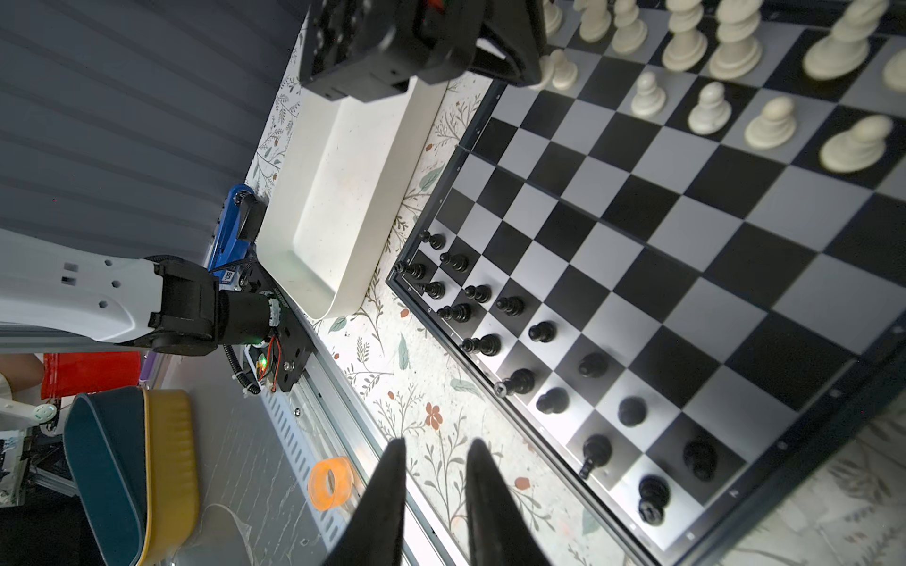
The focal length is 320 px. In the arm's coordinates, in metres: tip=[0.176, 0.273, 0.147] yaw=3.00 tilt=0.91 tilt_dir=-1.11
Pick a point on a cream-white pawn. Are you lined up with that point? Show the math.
Cream-white pawn: pixel (772, 128)
Going straight down, the gripper lands at: (537, 413)
Gap right in the picture ≈ 0.110 m
Gap up in the picture ≈ 0.116 m
Picture right, in the arm's axes = (cos(yaw), sin(yaw)) = (cos(3.00), sin(3.00)) = (-0.990, 0.141)
Picture up, in the arm's axes = (-sin(yaw), cos(yaw)) = (-0.141, -0.990)
Move = gap right * picture right + gap up * picture up = 0.110 * (-0.990, 0.141) + 0.116 * (-0.141, -0.990) = (-0.125, -0.099) m
New position = tip + move = (0.176, 0.273) + (-0.125, -0.099) = (0.051, 0.174) m
Distance to move = sqrt((-0.125)^2 + (-0.099)^2) = 0.159 m
Lined up (within 0.02 m)? 0.159 >= 0.02, so no
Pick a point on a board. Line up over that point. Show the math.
Board: pixel (709, 262)
Going straight down, the gripper lands at: (537, 413)
Gap right in the picture ≈ 0.081 m
Gap up in the picture ≈ 0.067 m
Picture right, in the arm's axes = (cos(yaw), sin(yaw)) = (cos(3.00), sin(3.00)) = (-0.990, 0.141)
Picture up, in the arm's axes = (-sin(yaw), cos(yaw)) = (-0.141, -0.990)
Move = gap right * picture right + gap up * picture up = 0.081 * (-0.990, 0.141) + 0.067 * (-0.141, -0.990) = (-0.090, -0.055) m
New position = tip + move = (0.176, 0.273) + (-0.090, -0.055) = (0.086, 0.218) m
Distance to move = sqrt((-0.090)^2 + (-0.055)^2) = 0.105 m
Lined up to begin with (within 0.02 m)? 0.105 >= 0.02, so no
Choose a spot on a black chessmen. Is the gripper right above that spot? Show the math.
Black chessmen: pixel (652, 486)
Going straight down, the gripper lands at: (537, 413)
Gap right in the picture ≈ 0.045 m
Gap up in the picture ≈ -0.030 m
Picture right, in the arm's axes = (cos(yaw), sin(yaw)) = (cos(3.00), sin(3.00)) = (-0.990, 0.141)
Picture up, in the arm's axes = (-sin(yaw), cos(yaw)) = (-0.141, -0.990)
Move = gap right * picture right + gap up * picture up = 0.045 * (-0.990, 0.141) + (-0.030) * (-0.141, -0.990) = (-0.040, 0.036) m
New position = tip + move = (0.176, 0.273) + (-0.040, 0.036) = (0.136, 0.309) m
Distance to move = sqrt((-0.040)^2 + 0.036^2) = 0.054 m
Lined up (within 0.02 m)? 0.054 >= 0.02, so no
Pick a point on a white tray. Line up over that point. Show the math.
White tray: pixel (354, 150)
Going straight down, the gripper lands at: (537, 413)
Gap right in the picture ≈ -0.208 m
Gap up in the picture ≈ 0.248 m
Picture right, in the arm's axes = (cos(yaw), sin(yaw)) = (cos(3.00), sin(3.00)) = (-0.990, 0.141)
Picture up, in the arm's axes = (-sin(yaw), cos(yaw)) = (-0.141, -0.990)
Move = gap right * picture right + gap up * picture up = -0.208 * (-0.990, 0.141) + 0.248 * (-0.141, -0.990) = (0.171, -0.275) m
New position = tip + move = (0.176, 0.273) + (0.171, -0.275) = (0.347, -0.002) m
Distance to move = sqrt(0.171^2 + (-0.275)^2) = 0.324 m
Lined up to begin with (within 0.02 m)? 0.324 >= 0.02, so no
